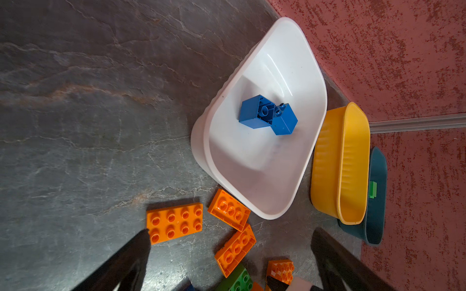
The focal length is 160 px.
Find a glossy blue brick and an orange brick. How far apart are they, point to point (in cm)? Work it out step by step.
Glossy blue brick: at (285, 120), depth ~ 27.0 cm
Orange brick: at (172, 222), depth ~ 18.0 cm
Gap across the image ~ 19.3 cm
Depth gap = 27.0 - 18.0 = 9.0 cm
Total distance = sqrt(gap across the image**2 + depth gap**2) = sqrt(19.3**2 + 9.0**2) = 21.3 cm
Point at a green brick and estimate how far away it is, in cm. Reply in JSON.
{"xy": [241, 277], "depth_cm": 22.9}
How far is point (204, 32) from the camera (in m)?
0.225
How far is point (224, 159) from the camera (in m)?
0.236
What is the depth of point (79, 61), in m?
0.149
